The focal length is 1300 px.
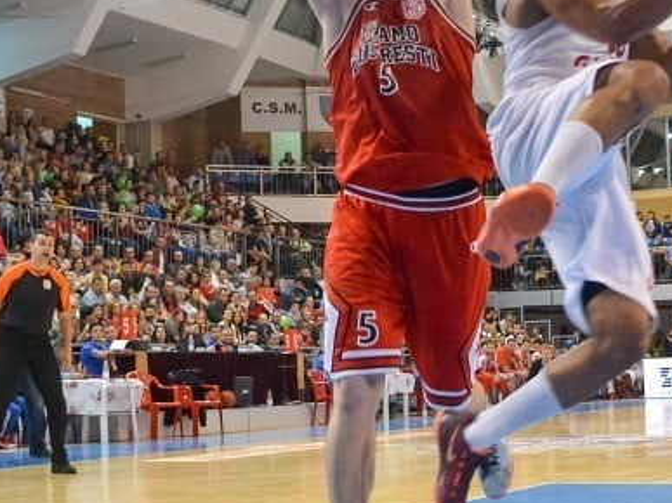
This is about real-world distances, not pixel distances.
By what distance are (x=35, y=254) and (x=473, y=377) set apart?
736 centimetres

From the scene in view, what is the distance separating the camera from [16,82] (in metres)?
31.9

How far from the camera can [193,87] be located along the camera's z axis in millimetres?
34612

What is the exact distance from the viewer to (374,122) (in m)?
4.20

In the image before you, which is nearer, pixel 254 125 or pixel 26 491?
pixel 26 491

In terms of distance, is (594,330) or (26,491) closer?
(594,330)

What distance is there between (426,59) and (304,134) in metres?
34.8

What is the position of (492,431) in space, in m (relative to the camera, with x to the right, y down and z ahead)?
(0.47, 0.54, 3.86)

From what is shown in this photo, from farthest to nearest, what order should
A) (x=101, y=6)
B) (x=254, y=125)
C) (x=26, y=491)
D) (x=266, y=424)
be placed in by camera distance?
(x=254, y=125) > (x=101, y=6) > (x=266, y=424) > (x=26, y=491)

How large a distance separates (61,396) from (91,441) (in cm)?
583

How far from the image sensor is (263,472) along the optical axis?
10.5m

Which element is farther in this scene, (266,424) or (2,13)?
(2,13)

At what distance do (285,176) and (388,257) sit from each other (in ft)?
105

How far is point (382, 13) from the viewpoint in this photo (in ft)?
13.9

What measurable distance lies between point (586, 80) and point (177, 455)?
10606 mm

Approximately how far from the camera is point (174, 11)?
31057mm

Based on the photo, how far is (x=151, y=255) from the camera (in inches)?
979

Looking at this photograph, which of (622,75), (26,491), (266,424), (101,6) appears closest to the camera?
(622,75)

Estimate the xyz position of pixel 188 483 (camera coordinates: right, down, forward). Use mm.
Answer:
(-1083, 1711, 9648)

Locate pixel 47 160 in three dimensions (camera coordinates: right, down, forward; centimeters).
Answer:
(-603, -191, 2782)

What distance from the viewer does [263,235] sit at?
30789mm

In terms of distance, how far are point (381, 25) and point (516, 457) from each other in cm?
771

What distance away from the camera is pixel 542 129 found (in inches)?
152
